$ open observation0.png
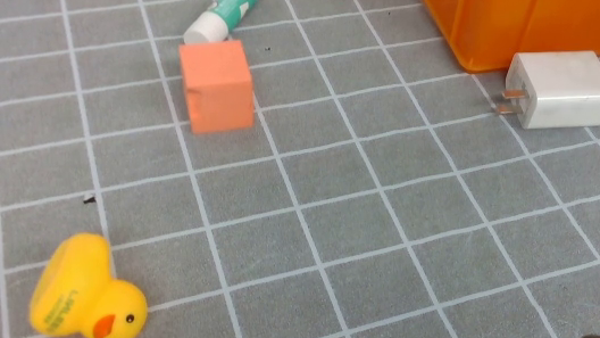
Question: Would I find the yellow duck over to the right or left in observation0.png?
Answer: Left

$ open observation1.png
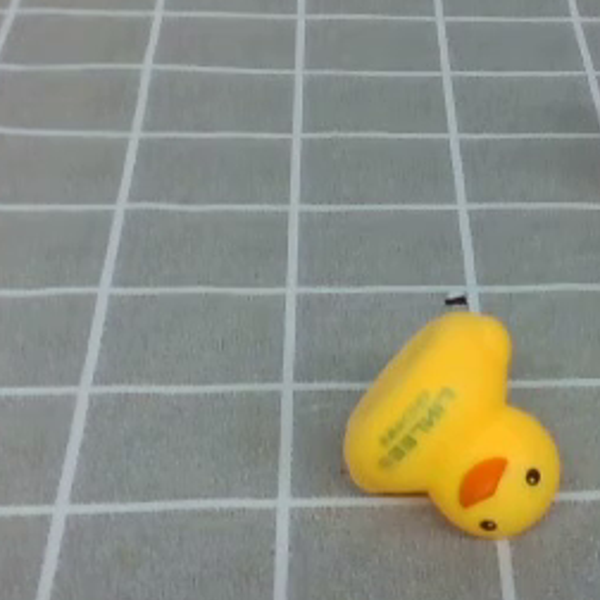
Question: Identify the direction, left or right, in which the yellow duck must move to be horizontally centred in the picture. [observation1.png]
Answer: Left

